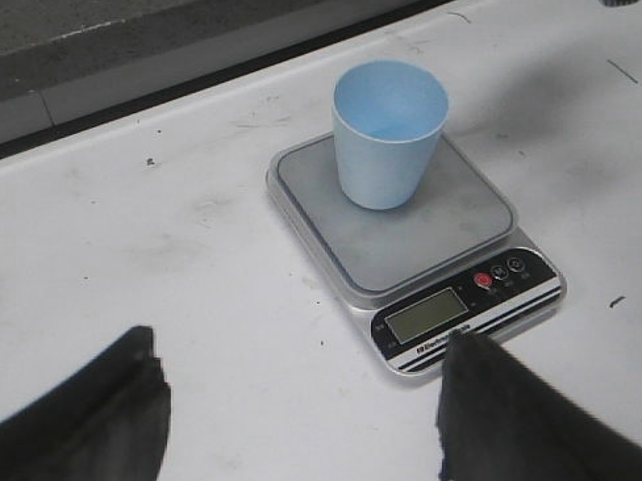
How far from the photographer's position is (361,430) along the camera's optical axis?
40.4 cm

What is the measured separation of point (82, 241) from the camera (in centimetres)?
48.2

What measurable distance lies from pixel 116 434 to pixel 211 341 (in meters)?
0.350

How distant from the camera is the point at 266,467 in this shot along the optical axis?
38.9cm

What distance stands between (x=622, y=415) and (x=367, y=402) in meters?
0.161

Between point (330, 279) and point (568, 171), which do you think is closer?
point (330, 279)

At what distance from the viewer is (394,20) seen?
658 millimetres

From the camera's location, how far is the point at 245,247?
0.483 metres

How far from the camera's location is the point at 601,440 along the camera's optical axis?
0.080 metres

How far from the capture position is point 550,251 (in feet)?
1.610

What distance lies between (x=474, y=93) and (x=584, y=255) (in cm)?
18.9

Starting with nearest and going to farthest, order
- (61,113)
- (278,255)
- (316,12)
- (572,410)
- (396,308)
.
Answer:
(572,410)
(396,308)
(278,255)
(61,113)
(316,12)

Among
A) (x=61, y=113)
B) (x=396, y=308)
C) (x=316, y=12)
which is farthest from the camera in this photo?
(x=316, y=12)

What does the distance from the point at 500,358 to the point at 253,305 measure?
36.0cm

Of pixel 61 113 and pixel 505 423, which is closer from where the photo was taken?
pixel 505 423

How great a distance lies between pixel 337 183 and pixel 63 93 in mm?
239

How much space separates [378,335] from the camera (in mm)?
419

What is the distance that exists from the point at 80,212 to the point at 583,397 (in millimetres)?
383

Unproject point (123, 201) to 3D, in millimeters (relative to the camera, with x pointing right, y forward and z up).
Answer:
(-156, 505, 31)

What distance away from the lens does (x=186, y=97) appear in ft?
1.897

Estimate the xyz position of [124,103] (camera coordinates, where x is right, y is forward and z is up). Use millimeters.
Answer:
(-173, 564, 121)

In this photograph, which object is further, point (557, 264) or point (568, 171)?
point (568, 171)

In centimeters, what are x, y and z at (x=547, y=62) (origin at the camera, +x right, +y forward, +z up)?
(21.8, 62.3, 17.1)
